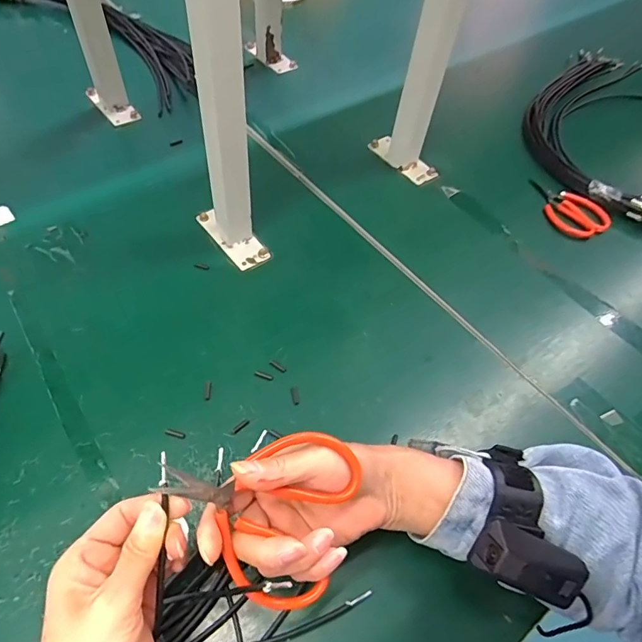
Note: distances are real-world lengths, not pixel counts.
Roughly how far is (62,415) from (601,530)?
0.418 meters

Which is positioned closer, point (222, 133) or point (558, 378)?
point (222, 133)

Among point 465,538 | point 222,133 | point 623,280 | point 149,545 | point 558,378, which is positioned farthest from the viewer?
point 623,280

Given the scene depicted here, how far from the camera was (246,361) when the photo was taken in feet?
1.432

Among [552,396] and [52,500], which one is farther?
[552,396]

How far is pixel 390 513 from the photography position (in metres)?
0.303

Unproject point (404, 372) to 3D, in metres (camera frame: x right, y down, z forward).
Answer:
(0.079, 0.050, 0.443)

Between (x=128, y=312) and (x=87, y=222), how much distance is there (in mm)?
146

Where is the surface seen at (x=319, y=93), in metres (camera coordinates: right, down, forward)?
(-0.003, -0.346, 0.724)

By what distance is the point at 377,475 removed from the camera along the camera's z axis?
292mm

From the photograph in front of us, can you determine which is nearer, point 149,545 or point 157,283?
point 149,545

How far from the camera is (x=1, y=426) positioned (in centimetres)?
37.7

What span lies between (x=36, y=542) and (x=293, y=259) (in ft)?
1.154

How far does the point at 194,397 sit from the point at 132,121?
450mm

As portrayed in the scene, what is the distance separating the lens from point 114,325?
0.448 m

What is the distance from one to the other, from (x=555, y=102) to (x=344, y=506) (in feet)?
2.369

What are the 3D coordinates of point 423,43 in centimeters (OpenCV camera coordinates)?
(10.9, -29.7, 51.6)

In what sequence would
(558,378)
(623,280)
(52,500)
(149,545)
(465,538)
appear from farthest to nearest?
(623,280) → (558,378) → (52,500) → (465,538) → (149,545)

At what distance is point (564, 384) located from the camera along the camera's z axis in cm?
45.2

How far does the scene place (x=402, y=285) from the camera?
0.511 m

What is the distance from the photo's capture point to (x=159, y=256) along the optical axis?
50.3 centimetres

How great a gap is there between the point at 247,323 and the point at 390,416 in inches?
6.62

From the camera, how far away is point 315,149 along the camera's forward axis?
0.689 m
